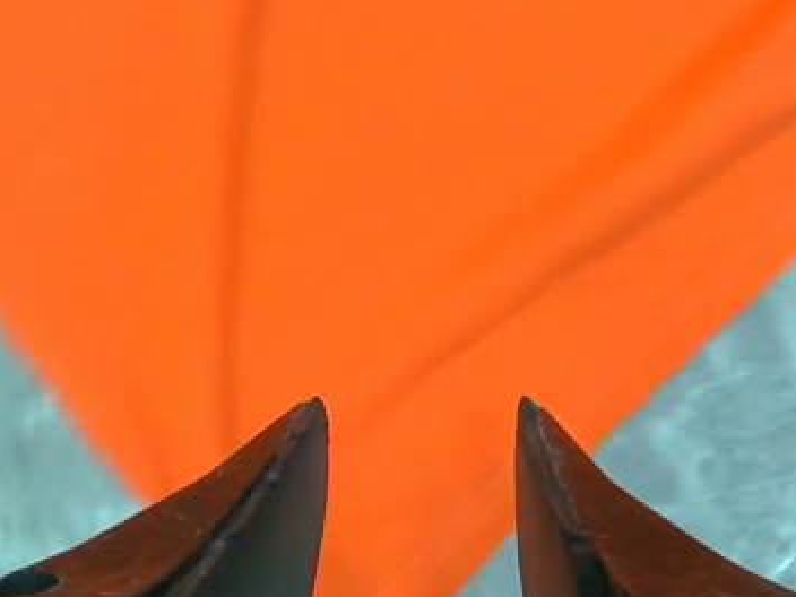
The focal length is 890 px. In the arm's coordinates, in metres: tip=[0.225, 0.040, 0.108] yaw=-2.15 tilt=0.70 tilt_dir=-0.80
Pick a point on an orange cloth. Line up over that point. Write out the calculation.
Orange cloth: at (419, 105)
Spot straight below the gripper: (369, 313)
Gap right in the picture: about 0.015 m
Gap up in the picture: about 0.056 m
Picture right, in the arm's axes = (cos(yaw), sin(yaw)) = (cos(-2.15), sin(-2.15)) = (-0.547, -0.837)
Picture up, in the arm's axes = (-sin(yaw), cos(yaw)) = (0.837, -0.547)
Move = gap right * picture right + gap up * picture up = 0.015 * (-0.547, -0.837) + 0.056 * (0.837, -0.547) = (0.039, -0.043) m
New position = tip + move = (0.225, 0.040) + (0.039, -0.043) = (0.264, -0.003) m
Length of the move = sqrt(0.039^2 + (-0.043)^2) = 0.058 m
Lined up to begin with (within 0.02 m)? 0.058 >= 0.02, so no
